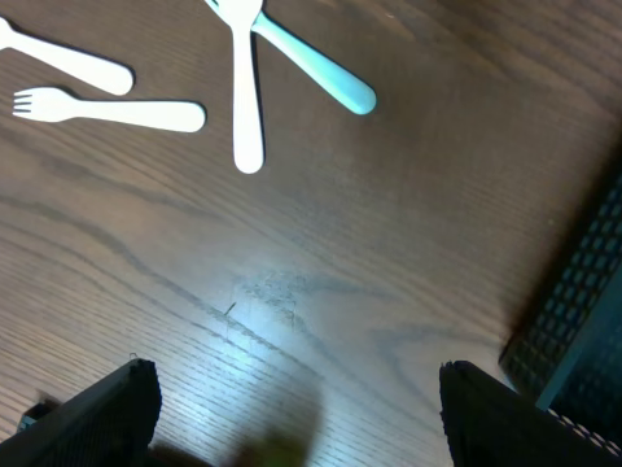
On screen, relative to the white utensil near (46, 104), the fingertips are lower.
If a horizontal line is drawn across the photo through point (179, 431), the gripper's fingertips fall above it.
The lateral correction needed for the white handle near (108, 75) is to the left.
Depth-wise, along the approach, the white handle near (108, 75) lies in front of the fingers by 28.0 cm.
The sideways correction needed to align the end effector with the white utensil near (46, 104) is 20.0 cm to the left.
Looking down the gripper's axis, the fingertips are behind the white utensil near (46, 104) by 27.7 cm.
